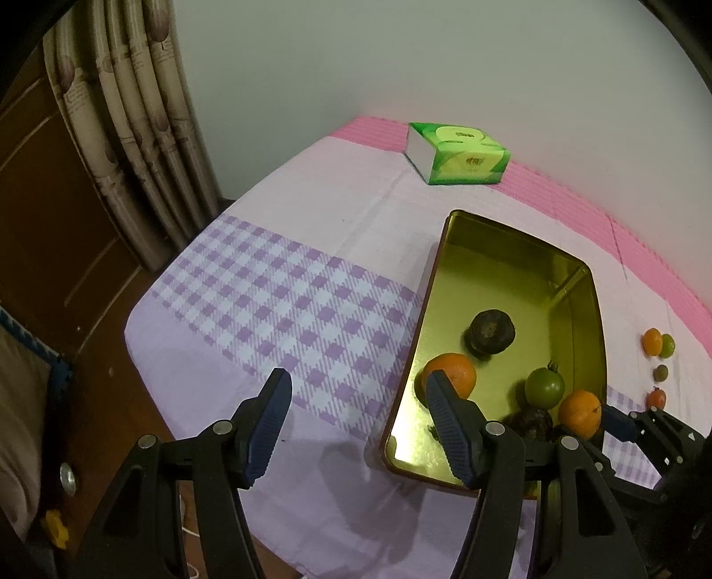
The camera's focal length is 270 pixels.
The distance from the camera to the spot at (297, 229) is 29.2 cm.
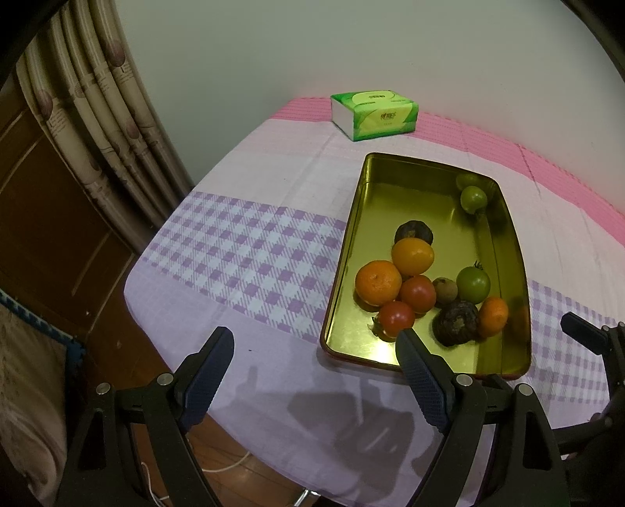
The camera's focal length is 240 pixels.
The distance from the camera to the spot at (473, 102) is 34.7 cm.
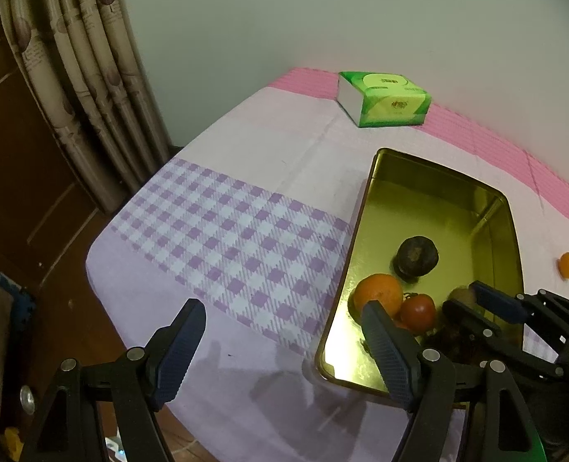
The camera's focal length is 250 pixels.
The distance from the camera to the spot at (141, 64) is 70.9 cm.
